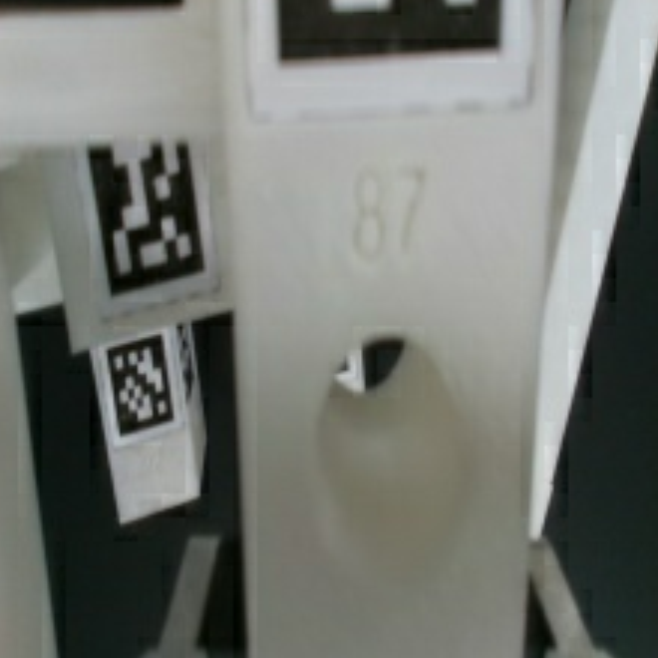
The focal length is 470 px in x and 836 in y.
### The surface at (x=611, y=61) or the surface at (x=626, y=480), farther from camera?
the surface at (x=626, y=480)

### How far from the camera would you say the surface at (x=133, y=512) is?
183 mm

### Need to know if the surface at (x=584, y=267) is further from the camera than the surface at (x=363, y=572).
yes

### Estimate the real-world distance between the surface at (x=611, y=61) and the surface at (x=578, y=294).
50 mm

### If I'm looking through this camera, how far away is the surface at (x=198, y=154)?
95 mm

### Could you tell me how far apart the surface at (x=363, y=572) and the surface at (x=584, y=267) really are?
157 mm

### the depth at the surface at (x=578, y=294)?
185 mm

